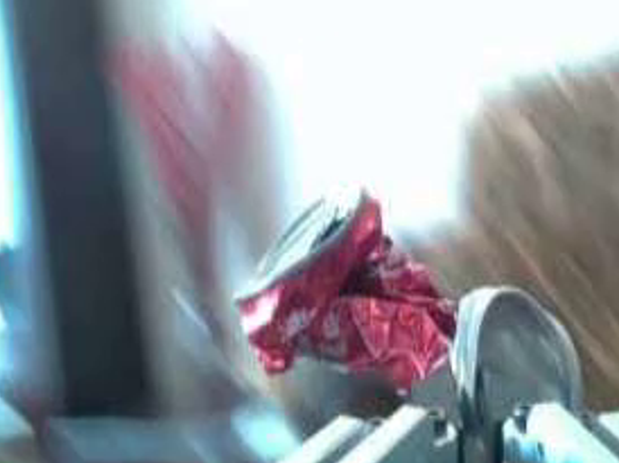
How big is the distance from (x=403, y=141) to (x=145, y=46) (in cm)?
91.1

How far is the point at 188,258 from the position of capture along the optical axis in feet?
6.98

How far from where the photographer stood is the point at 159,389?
247.2 centimetres

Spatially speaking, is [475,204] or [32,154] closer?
[475,204]

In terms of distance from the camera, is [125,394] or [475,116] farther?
[125,394]

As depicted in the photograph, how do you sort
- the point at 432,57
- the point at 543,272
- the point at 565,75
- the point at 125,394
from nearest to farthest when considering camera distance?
the point at 543,272, the point at 565,75, the point at 432,57, the point at 125,394

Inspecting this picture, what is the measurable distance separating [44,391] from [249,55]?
0.90 meters

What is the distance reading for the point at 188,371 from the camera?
7.984ft

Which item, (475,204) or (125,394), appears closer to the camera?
(475,204)

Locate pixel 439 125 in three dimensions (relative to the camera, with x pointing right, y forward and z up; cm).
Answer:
(35.7, 196.1, 21.8)

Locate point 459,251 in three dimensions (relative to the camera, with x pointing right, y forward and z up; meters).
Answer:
(0.251, 1.199, -0.024)

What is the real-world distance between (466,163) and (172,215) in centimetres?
89.6

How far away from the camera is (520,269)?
3.923 ft

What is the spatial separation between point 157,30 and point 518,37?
1166 mm

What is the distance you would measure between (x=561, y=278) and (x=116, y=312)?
1502 mm

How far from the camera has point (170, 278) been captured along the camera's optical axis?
2.44 metres

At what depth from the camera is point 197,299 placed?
83.51 inches

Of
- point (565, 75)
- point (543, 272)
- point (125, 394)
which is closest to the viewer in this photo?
point (543, 272)

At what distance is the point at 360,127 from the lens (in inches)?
81.72

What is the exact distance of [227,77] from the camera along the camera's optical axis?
2231mm

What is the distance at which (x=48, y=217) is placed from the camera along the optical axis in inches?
85.06

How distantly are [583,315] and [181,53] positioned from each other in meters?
1.52

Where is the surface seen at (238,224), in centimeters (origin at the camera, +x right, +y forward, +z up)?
(-20.6, 229.8, 2.0)
